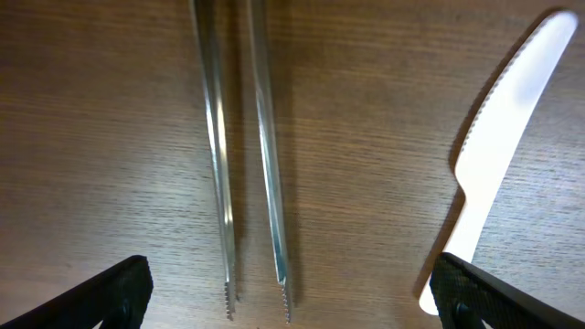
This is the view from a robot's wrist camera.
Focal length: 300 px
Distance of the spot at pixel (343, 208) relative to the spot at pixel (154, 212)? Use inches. Estimated: 4.3 inches.
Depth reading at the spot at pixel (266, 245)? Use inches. Roughly 7.1 inches.
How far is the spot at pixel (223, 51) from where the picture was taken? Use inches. Its depth is about 4.9 inches.
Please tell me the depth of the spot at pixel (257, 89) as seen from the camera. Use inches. Close to 5.1 inches.
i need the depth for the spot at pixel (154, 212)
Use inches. About 6.8 inches.
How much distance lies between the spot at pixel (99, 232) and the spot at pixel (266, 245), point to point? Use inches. Looks like 4.2 inches.
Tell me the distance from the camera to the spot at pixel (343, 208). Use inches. It's about 6.3 inches away.
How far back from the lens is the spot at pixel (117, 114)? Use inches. Its depth is about 5.6 inches.
